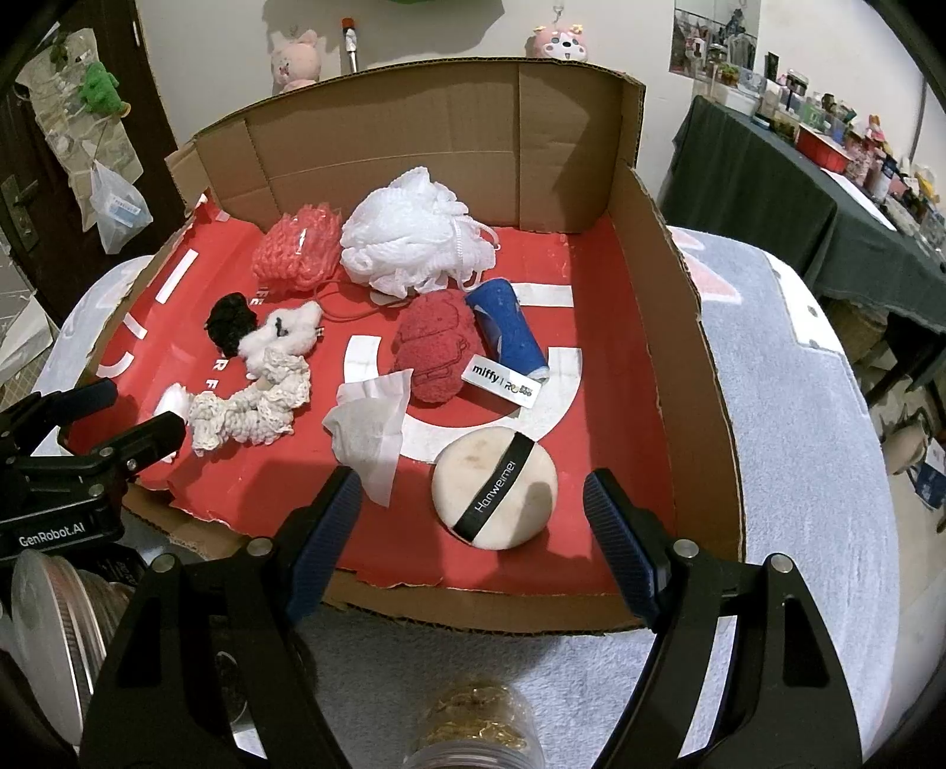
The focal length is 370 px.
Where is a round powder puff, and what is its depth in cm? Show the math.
Location: (493, 491)
Endpoints: (438, 458), (548, 518)
Size in the image = √((548 − 438)² + (518 − 458)²) = 125 px
Real size ≈ 5.4 cm
Distance from the camera = focal length × real size ÷ size in the image = 370 × 5.4 ÷ 125 = 16.0 cm
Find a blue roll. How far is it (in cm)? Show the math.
Location: (508, 329)
Endpoints: (489, 345), (528, 325)
Size in the image = √((528 − 489)² + (345 − 325)²) = 44 px
Real size ≈ 2.4 cm
Distance from the camera = focal length × real size ÷ size in the image = 370 × 2.4 ÷ 44 = 20.2 cm
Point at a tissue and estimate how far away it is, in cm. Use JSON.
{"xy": [372, 431], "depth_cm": 15.5}
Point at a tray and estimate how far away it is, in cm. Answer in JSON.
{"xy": [668, 330], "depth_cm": 14.4}
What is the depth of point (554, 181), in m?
0.23
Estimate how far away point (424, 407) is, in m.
0.19
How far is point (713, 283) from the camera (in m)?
0.24
